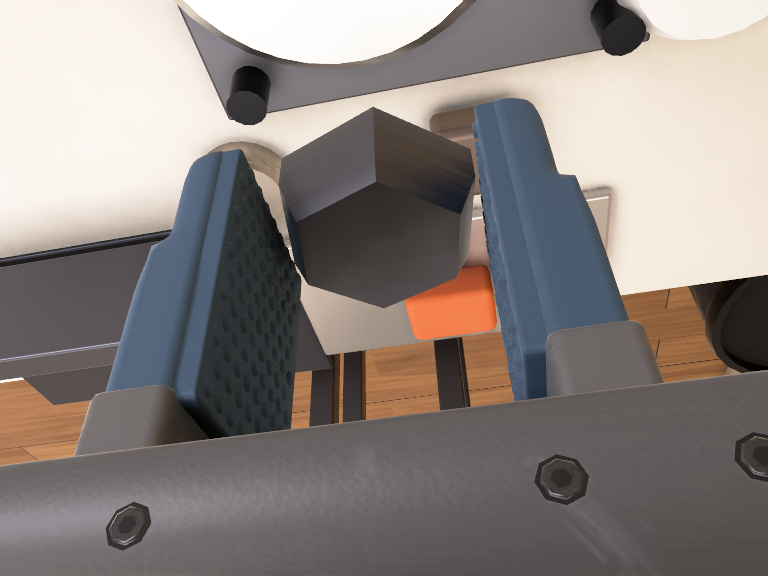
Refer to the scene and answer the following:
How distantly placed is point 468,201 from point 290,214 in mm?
33

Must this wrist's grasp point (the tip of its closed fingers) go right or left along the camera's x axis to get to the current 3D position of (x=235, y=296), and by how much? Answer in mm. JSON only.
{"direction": "left", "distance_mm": 22}

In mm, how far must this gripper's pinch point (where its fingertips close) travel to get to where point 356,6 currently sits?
194

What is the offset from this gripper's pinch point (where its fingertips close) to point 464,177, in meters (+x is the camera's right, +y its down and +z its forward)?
(0.016, -0.004, -0.010)

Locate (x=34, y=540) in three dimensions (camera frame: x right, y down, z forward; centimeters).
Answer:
(-3.6, 2.6, 6.8)

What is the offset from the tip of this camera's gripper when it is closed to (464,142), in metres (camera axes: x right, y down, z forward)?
(0.045, -0.062, 0.227)

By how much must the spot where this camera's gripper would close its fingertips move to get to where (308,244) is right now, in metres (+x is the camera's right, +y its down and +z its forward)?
(-0.013, 0.009, -0.007)

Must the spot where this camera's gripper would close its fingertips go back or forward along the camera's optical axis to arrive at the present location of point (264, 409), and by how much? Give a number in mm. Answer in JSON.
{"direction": "back", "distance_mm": 21}

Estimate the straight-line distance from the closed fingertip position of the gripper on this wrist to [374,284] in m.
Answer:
0.016

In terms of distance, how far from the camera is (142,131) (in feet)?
1.235

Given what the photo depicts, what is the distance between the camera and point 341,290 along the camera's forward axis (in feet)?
0.436

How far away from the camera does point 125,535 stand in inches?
2.60

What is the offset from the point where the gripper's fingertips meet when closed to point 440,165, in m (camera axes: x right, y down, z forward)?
(0.012, -0.005, -0.011)

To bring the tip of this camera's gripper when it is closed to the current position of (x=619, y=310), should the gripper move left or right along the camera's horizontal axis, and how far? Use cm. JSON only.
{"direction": "right", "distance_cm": 3.0}

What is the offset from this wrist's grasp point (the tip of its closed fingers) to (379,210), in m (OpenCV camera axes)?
(0.001, 0.003, -0.013)

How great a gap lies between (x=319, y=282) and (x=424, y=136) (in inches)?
1.37

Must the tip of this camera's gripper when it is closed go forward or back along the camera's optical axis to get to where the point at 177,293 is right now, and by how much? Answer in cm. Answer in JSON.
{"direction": "back", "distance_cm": 3.4}

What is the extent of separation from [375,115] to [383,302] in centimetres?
3.8

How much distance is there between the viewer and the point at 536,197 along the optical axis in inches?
3.72

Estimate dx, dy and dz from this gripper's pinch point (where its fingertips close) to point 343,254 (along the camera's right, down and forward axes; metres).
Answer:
(-0.006, 0.010, -0.005)
